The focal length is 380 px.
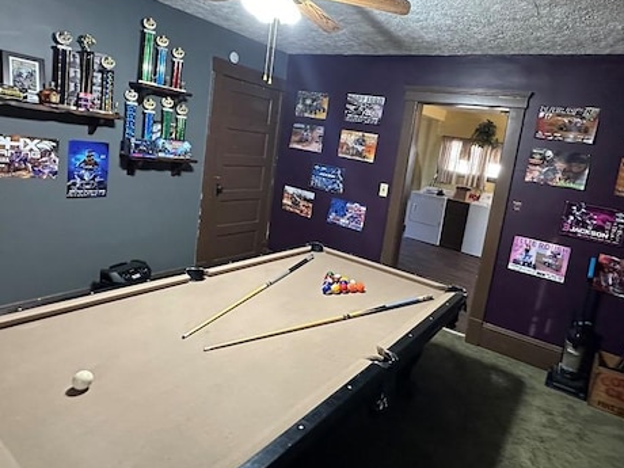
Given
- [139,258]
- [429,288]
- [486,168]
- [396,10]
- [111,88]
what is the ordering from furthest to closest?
[486,168] → [139,258] → [111,88] → [429,288] → [396,10]

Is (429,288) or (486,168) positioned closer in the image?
(429,288)

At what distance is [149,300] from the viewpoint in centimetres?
179

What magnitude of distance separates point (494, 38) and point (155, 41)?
2512 mm

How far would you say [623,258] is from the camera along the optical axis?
2.57 metres

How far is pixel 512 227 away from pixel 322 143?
78.2 inches

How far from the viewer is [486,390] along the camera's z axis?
2606 millimetres

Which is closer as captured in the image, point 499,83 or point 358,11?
point 358,11

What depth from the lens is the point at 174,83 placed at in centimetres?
311

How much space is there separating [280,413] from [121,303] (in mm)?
915

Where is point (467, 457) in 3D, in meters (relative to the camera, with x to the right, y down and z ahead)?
(0.80, 1.14, 2.01)

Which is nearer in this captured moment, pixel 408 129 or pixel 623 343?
pixel 623 343

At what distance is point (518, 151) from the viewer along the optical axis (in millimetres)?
2884

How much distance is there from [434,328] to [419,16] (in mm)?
1905

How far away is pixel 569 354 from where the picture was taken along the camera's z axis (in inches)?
105

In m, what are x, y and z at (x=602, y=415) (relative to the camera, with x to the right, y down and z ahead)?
(1.89, 1.17, 2.44)

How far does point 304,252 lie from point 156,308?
124 centimetres

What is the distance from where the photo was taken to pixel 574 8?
184cm

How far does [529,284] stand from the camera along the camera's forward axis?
296cm

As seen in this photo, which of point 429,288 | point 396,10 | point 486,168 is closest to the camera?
point 396,10

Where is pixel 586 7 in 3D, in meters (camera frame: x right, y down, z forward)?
(1.45, -1.20, 1.80)

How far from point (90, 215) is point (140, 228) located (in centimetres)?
42

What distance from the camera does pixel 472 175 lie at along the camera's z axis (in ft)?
22.7
